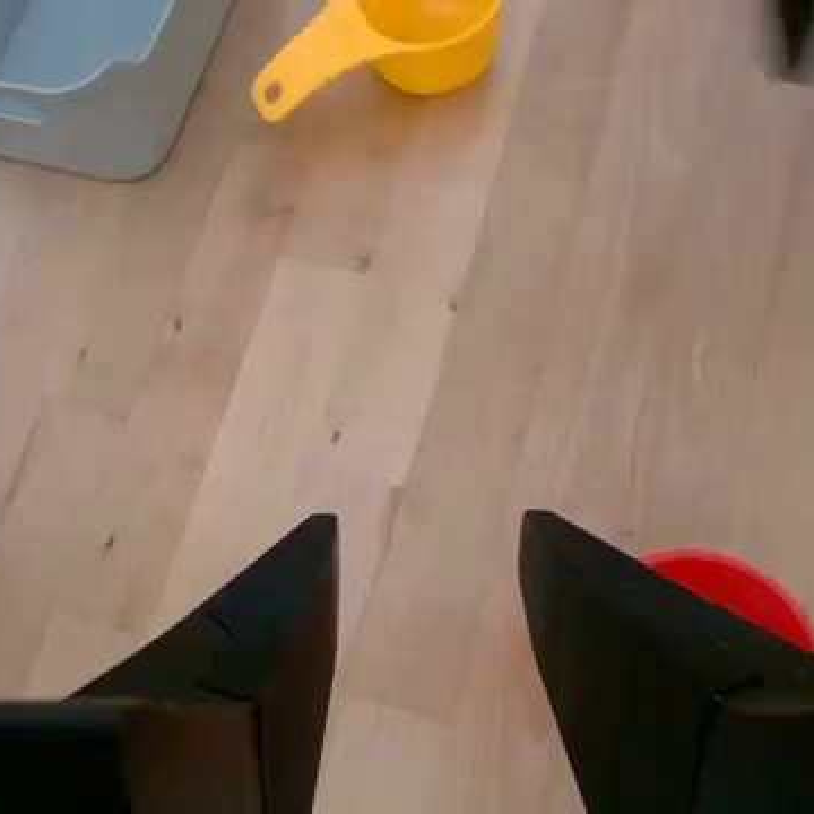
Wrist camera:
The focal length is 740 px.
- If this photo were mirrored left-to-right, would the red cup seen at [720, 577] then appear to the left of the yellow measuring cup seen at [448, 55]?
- yes
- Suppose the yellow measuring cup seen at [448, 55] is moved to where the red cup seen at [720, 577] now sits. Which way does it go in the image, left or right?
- right
